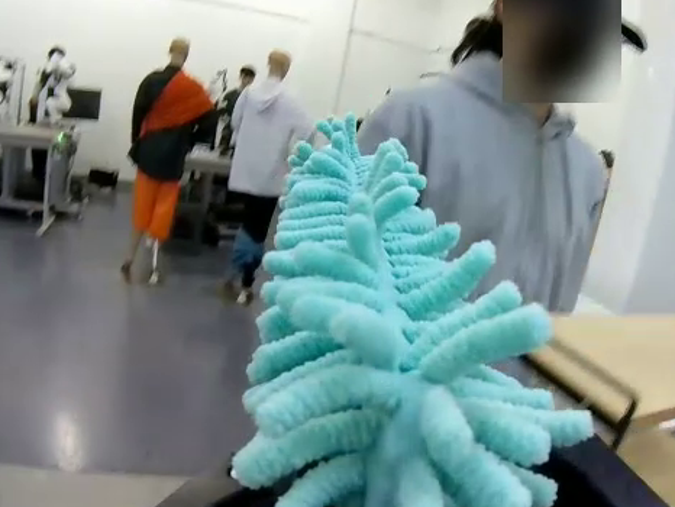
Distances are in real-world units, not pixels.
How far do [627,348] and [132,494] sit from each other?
64.62 inches

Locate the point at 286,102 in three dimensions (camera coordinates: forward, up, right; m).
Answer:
(2.967, 0.880, -0.302)

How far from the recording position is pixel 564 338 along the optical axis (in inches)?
18.10

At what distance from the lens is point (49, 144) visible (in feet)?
11.363

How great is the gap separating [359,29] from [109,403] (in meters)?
4.846

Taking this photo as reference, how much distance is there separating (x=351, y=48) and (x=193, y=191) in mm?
2540

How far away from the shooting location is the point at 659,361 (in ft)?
1.395

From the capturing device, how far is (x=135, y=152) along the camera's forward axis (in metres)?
2.997

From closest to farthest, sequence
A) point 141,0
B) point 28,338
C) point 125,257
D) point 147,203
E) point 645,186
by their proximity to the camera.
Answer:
1. point 645,186
2. point 28,338
3. point 147,203
4. point 125,257
5. point 141,0

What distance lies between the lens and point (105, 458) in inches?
66.58

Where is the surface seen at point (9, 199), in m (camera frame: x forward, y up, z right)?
(3.738, 0.423, -2.710)

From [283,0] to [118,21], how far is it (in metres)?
1.782

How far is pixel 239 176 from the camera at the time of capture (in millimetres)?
3079

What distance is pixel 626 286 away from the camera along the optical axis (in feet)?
6.330

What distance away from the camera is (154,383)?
7.293 feet

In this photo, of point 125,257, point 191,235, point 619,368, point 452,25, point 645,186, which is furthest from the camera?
point 452,25

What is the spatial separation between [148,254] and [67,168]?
130.7cm

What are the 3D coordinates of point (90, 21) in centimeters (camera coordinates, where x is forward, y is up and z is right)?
(465.6, 238.0, -257.6)

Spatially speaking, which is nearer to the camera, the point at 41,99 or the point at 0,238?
the point at 0,238

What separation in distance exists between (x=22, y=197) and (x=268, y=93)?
2.457 meters

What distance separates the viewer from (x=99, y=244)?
368.5 cm

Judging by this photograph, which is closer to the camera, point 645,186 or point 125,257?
point 645,186

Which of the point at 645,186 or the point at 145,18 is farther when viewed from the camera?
the point at 145,18
